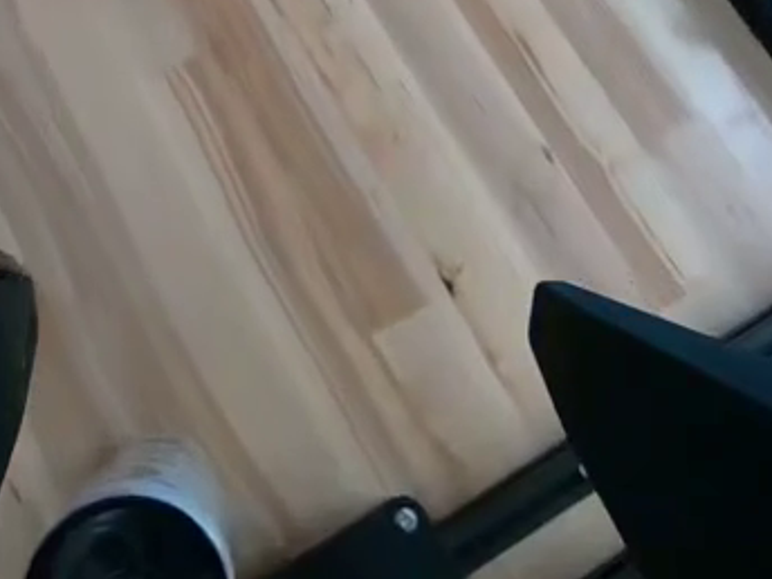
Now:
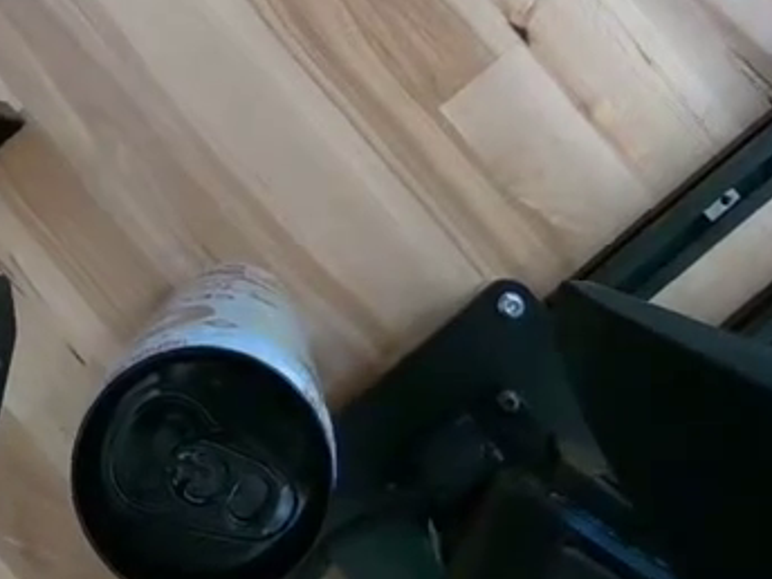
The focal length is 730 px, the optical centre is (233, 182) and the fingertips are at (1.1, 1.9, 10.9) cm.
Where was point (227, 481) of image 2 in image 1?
out of view
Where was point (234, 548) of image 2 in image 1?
out of view
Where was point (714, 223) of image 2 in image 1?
[583, 480]
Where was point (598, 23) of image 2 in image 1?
[510, 290]
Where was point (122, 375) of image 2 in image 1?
[83, 510]
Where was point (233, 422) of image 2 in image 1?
[160, 566]
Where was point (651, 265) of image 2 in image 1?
[514, 515]
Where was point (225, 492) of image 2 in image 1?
out of view
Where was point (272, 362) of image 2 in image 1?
[203, 525]
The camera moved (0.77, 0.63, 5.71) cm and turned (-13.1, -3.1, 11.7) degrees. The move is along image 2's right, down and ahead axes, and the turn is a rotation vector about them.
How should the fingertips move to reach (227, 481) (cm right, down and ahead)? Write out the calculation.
Same point in image 1: out of view, so can't triangulate
Depth ≈ 15.0 cm
Right of the camera = (x - centre x) × depth / focal length = (227 - 233) × 15.0 / 730 = -0.1 cm
Down from the camera = (y - centre y) × depth / focal length = (481 - 182) × 15.0 / 730 = 6.1 cm
From the fingertips = (right, down, depth) - fingertips = (-0.1, 6.1, 15.0) - (1.1, 1.9, 10.9) = (-1.2, 4.2, 4.1) cm
Would closing now pinch that exact spot? no
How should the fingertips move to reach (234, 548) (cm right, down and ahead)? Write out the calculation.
Same point in image 1: out of view, so can't triangulate
Depth ≈ 15.0 cm
Right of the camera = (x - centre x) × depth / focal length = (234 - 233) × 15.0 / 730 = 0.0 cm
Down from the camera = (y - centre y) × depth / focal length = (548 - 182) × 15.0 / 730 = 7.5 cm
From the fingertips = (right, down, depth) - fingertips = (0.0, 7.5, 15.0) - (1.1, 1.9, 10.9) = (-1.1, 5.6, 4.1) cm
Would closing now pinch that exact spot? no
